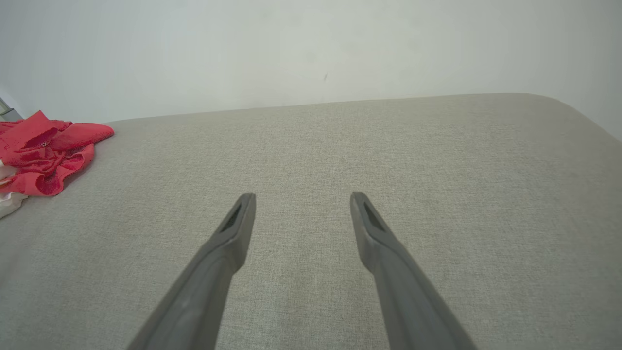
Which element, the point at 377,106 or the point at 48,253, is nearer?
the point at 48,253

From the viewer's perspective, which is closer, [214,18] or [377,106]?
[377,106]

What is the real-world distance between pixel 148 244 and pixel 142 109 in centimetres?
63.7

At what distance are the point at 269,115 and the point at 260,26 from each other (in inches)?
9.32

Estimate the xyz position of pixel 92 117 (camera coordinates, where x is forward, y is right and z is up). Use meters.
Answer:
(0.761, -0.714, 0.184)

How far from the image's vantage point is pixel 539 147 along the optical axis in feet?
0.922

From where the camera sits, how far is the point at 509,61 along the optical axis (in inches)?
19.52

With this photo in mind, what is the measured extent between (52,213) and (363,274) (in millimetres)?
400

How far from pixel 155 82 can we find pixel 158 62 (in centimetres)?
6.1

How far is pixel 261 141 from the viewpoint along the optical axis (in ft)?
1.155

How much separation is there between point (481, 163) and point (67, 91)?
107.6 cm

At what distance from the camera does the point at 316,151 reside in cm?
31.5

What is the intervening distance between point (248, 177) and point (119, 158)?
24.4 cm

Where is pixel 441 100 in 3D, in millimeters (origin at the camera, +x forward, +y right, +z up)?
(404, 227, 124)

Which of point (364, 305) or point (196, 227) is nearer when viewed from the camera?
point (364, 305)

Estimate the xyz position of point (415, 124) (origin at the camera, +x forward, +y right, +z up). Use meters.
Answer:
(0.342, 0.153, 0.070)

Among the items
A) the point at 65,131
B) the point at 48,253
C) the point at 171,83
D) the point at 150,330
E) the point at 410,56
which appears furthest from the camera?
the point at 171,83

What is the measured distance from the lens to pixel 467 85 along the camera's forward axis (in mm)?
541

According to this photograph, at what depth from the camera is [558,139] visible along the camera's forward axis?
0.293 m

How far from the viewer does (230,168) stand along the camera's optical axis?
310mm

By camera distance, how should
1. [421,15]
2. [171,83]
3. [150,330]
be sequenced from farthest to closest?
[171,83] → [421,15] → [150,330]

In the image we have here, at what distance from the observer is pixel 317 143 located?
329 millimetres

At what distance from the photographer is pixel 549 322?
0.526 feet
